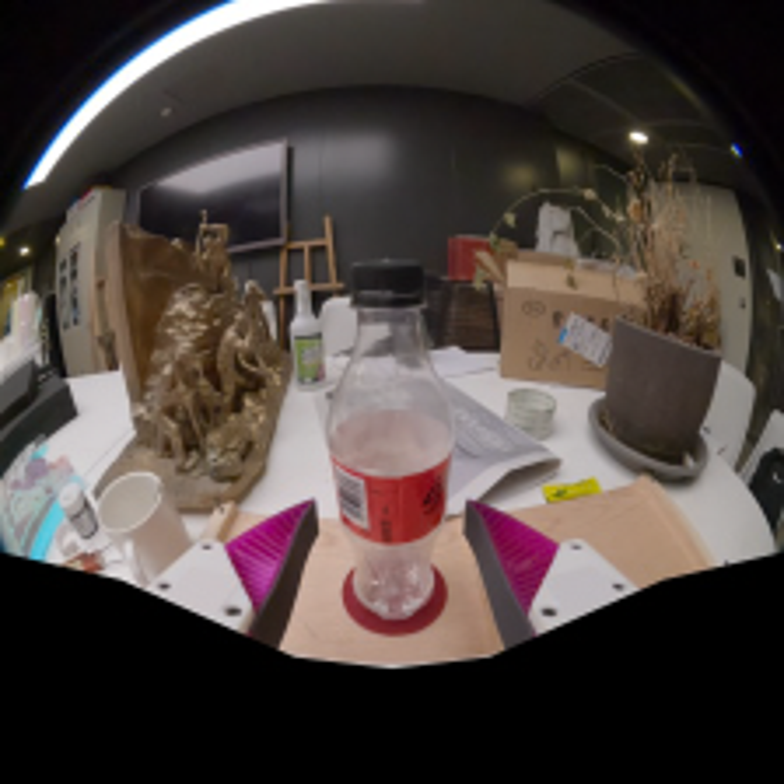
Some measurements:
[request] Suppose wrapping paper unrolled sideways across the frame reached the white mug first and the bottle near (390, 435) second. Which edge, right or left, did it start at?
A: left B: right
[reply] A
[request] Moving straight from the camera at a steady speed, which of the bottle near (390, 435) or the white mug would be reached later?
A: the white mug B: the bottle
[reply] A
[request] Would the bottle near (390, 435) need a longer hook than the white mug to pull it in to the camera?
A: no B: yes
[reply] A
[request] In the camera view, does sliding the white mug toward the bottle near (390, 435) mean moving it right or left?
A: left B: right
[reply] B
